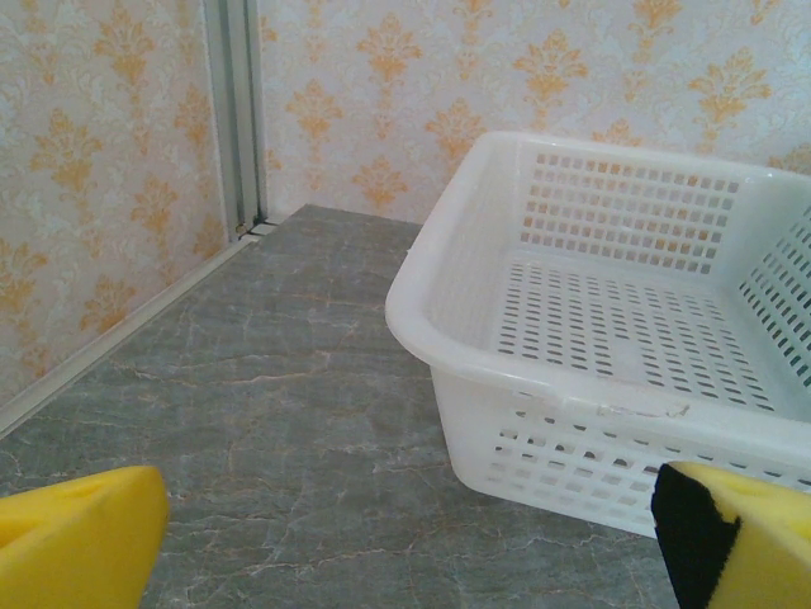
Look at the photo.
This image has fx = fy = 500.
Query: Give the straight-line distance between the white basket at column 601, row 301 and the tool tip.
Result: around 34.2cm
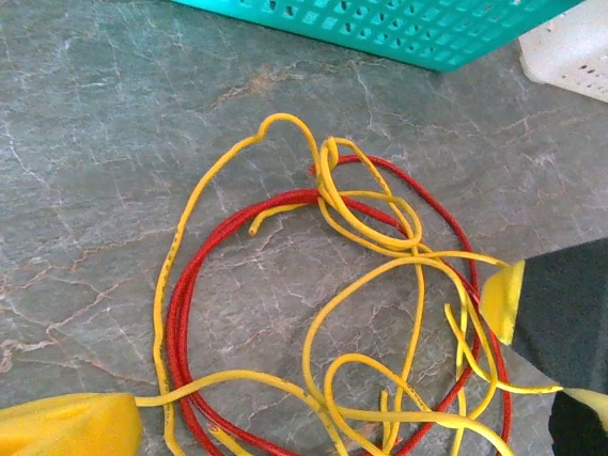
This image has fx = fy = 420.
Query: Give the straight-line distance between the teal basket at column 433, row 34 and the tool tip.
Result: around 20.8cm
